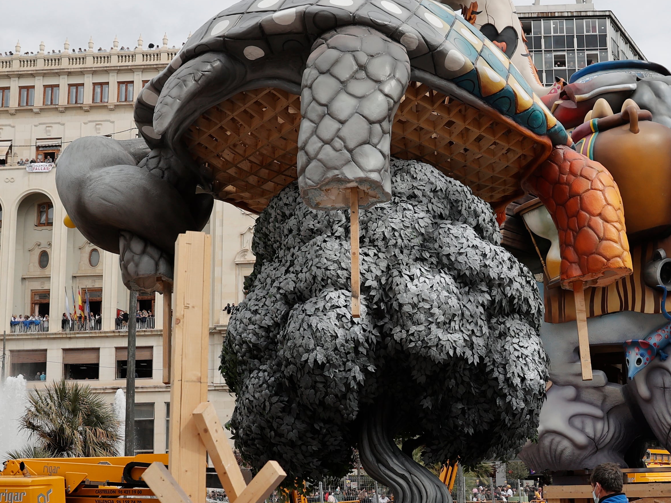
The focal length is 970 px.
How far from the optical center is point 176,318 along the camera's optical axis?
11.2 ft

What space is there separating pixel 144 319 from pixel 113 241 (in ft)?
117

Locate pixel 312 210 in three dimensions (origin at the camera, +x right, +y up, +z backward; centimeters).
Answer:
(-16, 29, -717)

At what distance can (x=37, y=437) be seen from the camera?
106 ft

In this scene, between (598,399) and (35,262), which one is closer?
(598,399)

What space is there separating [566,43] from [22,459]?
46959 mm

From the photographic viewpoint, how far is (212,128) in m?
7.39

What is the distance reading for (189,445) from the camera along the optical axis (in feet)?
11.1

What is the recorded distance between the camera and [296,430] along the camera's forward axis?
6861 millimetres

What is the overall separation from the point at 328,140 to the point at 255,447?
2.46 m

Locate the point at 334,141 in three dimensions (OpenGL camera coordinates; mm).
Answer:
(6, 683, -6195)

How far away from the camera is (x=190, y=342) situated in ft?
11.3

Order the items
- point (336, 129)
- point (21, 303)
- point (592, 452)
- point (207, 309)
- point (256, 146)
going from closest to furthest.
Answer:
point (207, 309), point (336, 129), point (256, 146), point (592, 452), point (21, 303)

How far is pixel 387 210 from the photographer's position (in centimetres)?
702

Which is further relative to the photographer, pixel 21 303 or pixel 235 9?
pixel 21 303

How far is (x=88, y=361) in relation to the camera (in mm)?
42034

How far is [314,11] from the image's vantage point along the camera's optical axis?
6495mm

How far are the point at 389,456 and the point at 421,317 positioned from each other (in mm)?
1238

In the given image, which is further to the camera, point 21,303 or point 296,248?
point 21,303

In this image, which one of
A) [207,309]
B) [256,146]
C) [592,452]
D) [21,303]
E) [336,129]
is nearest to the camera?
[207,309]

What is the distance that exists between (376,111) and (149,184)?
94.8 inches

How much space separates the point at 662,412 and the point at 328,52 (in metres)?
6.81

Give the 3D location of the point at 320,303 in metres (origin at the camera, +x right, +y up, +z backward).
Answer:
(-0.10, -0.35, -6.57)
